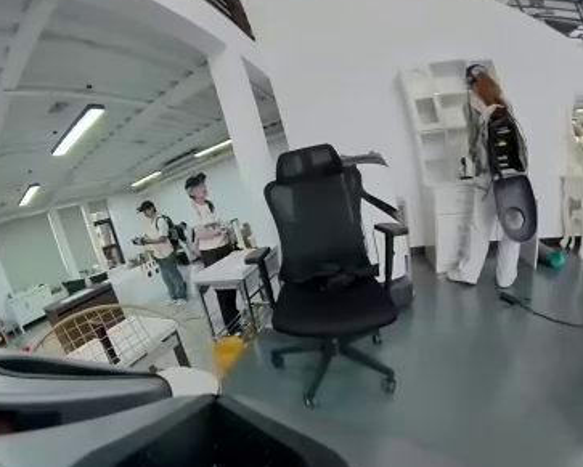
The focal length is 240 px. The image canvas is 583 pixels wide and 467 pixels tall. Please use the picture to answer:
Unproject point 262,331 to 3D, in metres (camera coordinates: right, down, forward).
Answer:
(-0.174, 0.658, 1.558)

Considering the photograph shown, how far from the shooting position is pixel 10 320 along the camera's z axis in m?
2.50

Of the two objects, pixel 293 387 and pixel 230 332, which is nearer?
pixel 293 387

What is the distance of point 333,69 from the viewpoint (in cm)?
240.0

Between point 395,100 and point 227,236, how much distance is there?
80.92 inches

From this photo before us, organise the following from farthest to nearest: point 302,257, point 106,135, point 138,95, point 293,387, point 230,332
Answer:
point 106,135
point 138,95
point 230,332
point 302,257
point 293,387

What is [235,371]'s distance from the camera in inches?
45.47

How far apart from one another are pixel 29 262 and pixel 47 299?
91.6 cm

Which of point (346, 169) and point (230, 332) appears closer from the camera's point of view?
point (346, 169)

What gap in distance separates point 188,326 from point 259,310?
0.98m

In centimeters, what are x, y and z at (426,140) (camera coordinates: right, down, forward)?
(122.1, -84.0, 217.4)

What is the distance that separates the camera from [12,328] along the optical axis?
2.49m

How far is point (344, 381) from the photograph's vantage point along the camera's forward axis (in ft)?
3.38

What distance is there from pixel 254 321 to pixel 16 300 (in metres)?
5.10

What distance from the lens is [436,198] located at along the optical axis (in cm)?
190.3

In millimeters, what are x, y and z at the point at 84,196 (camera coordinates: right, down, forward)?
(-4141, -968, 3879)

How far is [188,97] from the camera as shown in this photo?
2497mm

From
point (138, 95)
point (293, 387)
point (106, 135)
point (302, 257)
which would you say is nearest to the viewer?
point (293, 387)

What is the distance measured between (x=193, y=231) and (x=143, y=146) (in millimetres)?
2971

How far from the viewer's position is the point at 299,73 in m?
2.50

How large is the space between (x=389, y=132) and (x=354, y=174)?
1.48 meters

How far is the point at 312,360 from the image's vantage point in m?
1.20

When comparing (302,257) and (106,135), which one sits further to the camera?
(106,135)
